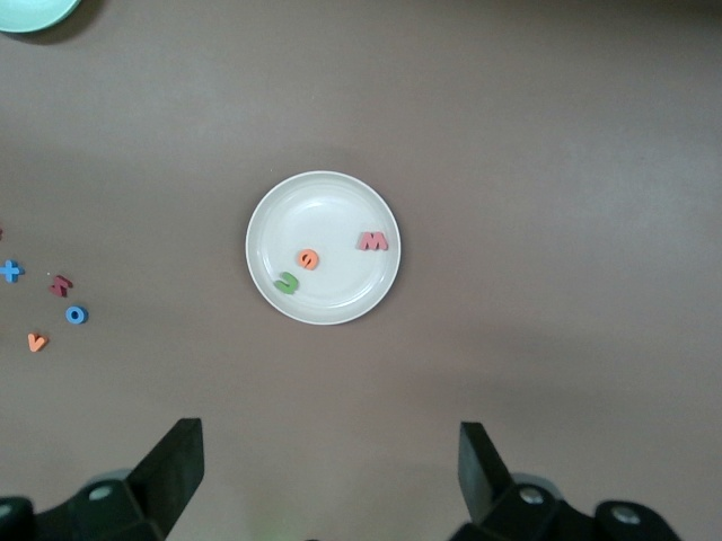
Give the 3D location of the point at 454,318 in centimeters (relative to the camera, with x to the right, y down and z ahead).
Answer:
(12.3, 6.3, 59.7)

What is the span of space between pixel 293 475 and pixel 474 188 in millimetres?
484

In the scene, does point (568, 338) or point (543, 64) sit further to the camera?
point (568, 338)

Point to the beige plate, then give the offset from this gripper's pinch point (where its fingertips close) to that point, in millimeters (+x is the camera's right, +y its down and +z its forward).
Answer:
(327,209), offset (-36, -142, 406)

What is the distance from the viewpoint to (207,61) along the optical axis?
1.804ft

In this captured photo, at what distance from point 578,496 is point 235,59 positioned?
77.2 cm

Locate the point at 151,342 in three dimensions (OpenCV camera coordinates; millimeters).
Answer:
(-299, 99, 613)

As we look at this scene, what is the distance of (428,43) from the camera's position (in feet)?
1.774

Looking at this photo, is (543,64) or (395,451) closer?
(543,64)

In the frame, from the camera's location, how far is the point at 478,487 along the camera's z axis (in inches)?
4.83

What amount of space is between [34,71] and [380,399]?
630 millimetres

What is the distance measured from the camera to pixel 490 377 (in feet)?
2.000

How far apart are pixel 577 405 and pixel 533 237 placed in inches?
9.84

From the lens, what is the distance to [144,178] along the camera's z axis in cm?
57.6

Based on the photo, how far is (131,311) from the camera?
1.990 feet

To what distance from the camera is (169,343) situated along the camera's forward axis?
0.613 metres

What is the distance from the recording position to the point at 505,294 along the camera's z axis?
0.591m

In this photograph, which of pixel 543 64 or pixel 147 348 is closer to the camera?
pixel 543 64
